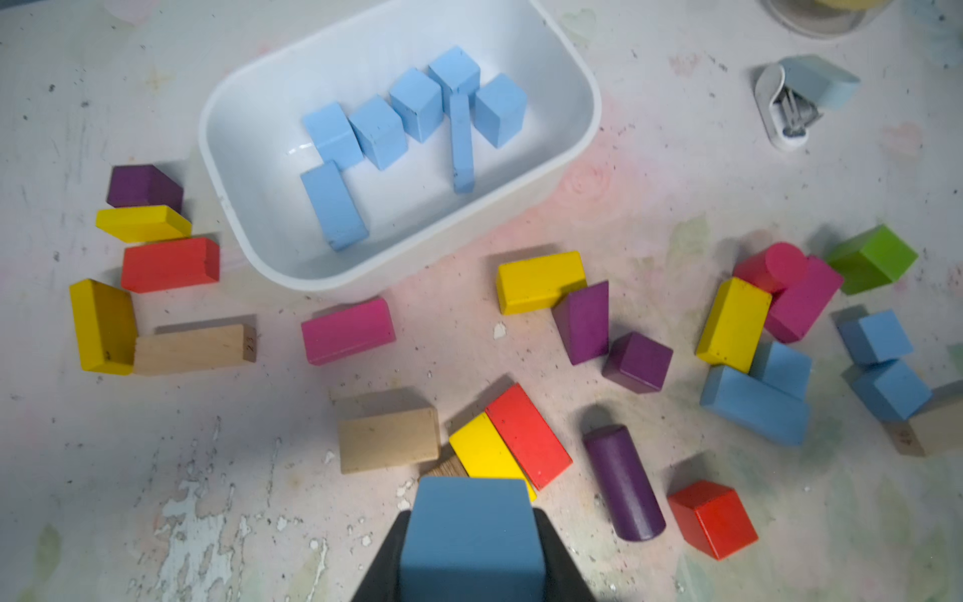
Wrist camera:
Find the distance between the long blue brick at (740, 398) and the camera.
approx. 22.6 cm
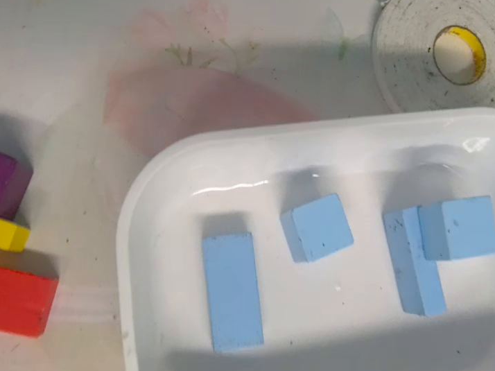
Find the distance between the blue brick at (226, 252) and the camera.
approx. 26.5 cm
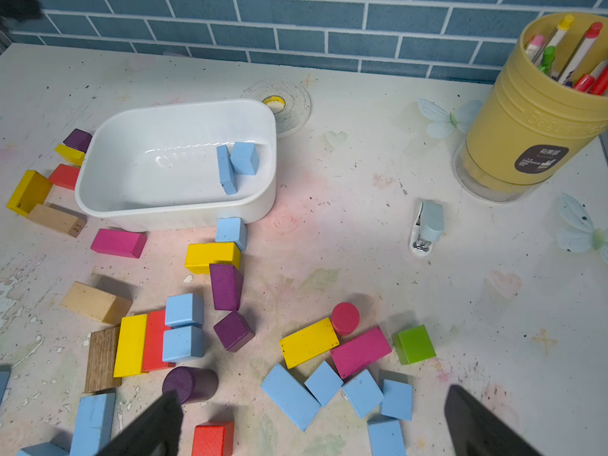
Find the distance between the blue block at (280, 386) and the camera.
approx. 27.4 cm
